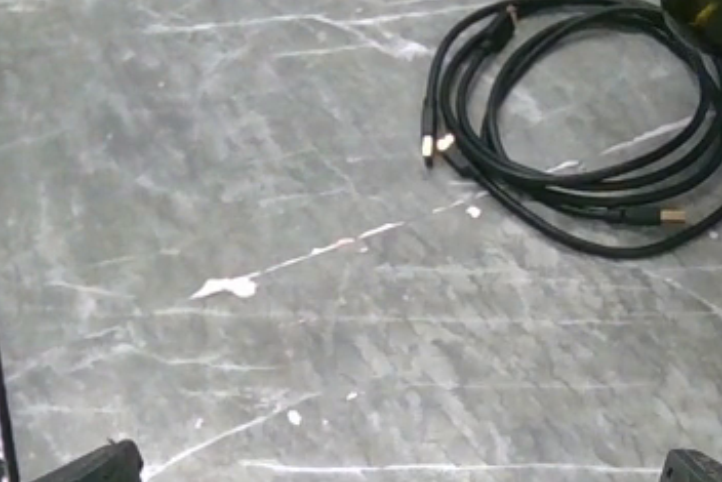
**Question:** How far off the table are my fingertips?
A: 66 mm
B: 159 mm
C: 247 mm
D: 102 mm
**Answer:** C: 247 mm

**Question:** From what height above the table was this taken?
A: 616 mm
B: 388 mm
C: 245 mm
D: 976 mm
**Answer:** B: 388 mm

